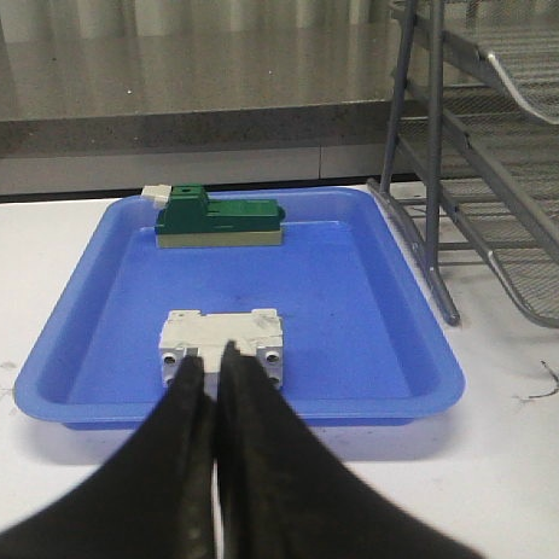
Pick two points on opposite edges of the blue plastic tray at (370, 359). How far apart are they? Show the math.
Real size ≈ 25.7 cm
Edge pixels: (53, 310), (426, 305)
Size in pixels = √((426 − 53)² + (310 − 305)²) = 373 px
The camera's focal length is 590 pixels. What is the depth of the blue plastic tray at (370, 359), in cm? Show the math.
Distance = focal length × real size ÷ size in pixels = 590 × 25.7 ÷ 373 = 40.7 cm
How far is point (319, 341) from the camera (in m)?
0.41
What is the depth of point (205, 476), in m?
0.09
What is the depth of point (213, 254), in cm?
54.3
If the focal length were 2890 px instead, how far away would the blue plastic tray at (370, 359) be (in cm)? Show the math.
Distance = focal length × real size ÷ size in pixels = 2890 × 25.7 ÷ 373 = 199.1 cm
